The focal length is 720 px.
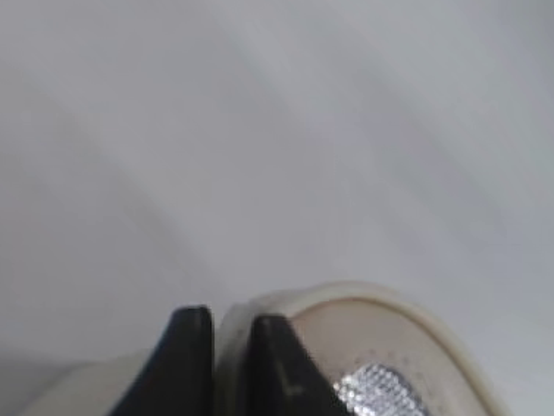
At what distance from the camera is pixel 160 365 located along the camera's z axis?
0.312ft

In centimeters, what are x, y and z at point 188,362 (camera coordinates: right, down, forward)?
(-1.2, 2.0, 9.6)

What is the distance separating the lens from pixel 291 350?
0.101 metres

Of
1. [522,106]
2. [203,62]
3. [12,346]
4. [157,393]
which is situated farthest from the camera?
[522,106]

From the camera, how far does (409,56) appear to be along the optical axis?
338 millimetres

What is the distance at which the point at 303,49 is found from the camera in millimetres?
310

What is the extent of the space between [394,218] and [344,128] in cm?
4.3

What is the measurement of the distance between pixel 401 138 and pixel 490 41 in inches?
3.33

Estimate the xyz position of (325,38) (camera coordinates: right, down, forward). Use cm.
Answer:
(2.1, -7.4, 31.7)

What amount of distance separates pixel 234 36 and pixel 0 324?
5.75 inches

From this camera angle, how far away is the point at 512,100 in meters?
0.364

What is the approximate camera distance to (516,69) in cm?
37.2

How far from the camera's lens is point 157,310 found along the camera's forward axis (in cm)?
24.9

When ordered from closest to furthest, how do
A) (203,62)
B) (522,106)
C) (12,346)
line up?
(12,346), (203,62), (522,106)

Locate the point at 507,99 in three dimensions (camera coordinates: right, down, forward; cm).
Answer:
(11.2, -5.4, 36.4)

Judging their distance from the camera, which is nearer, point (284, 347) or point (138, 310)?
point (284, 347)

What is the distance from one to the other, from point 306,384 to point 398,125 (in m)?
0.246

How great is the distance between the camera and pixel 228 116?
0.283 metres

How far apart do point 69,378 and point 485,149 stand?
0.713 feet

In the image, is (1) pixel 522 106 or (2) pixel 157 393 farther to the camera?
(1) pixel 522 106

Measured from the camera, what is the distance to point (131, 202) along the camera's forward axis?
254mm

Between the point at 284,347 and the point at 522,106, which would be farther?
the point at 522,106

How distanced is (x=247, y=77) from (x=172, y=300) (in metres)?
0.098
